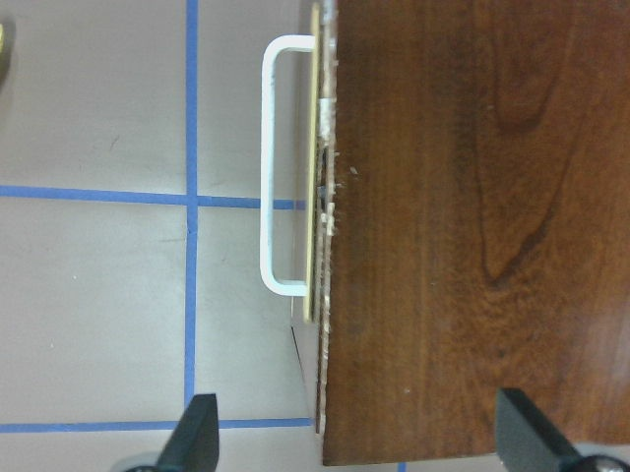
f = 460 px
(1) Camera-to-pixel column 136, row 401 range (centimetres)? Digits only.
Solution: 47.7
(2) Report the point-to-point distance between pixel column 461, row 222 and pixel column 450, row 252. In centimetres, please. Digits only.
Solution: 1.8
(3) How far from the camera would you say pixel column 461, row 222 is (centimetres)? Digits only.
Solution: 26.5
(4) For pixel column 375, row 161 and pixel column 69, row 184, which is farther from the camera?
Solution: pixel column 69, row 184
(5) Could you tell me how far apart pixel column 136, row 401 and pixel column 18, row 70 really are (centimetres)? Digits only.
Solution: 33.8
